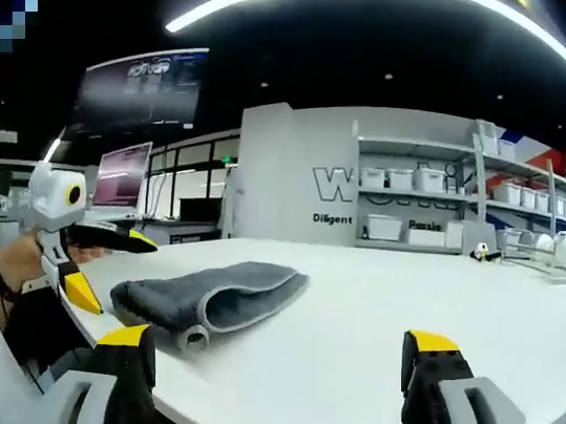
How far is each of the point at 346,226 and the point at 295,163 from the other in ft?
3.66

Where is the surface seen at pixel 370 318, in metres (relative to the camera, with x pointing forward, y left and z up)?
(0.295, -0.136, -0.160)

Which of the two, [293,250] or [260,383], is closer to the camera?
[260,383]

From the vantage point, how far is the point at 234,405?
4.65 inches

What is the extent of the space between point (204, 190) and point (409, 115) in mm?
4012

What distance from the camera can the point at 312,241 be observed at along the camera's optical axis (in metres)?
2.99

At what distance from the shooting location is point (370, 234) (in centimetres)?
237.0

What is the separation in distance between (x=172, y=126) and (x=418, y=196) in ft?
9.30

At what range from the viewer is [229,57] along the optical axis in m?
2.14

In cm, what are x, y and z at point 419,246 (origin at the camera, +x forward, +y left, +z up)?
(208.9, -149.8, -34.1)

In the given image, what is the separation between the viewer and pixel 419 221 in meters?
2.52

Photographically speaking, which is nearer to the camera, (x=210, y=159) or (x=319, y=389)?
(x=319, y=389)

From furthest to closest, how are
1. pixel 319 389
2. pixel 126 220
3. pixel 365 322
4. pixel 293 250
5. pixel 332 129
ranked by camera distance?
pixel 332 129 → pixel 293 250 → pixel 126 220 → pixel 365 322 → pixel 319 389

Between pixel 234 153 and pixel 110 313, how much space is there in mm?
4295

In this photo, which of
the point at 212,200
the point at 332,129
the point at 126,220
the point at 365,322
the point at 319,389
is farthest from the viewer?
the point at 212,200

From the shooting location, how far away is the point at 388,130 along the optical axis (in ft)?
8.96

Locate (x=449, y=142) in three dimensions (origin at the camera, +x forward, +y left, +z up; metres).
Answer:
(2.385, -2.359, 1.037)

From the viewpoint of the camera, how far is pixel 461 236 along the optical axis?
1.95 metres

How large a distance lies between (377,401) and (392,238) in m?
2.48

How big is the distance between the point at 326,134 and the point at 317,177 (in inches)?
25.69

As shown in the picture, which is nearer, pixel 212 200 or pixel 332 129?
pixel 332 129

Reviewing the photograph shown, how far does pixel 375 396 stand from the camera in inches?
5.01

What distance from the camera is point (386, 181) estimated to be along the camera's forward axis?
7.792 ft
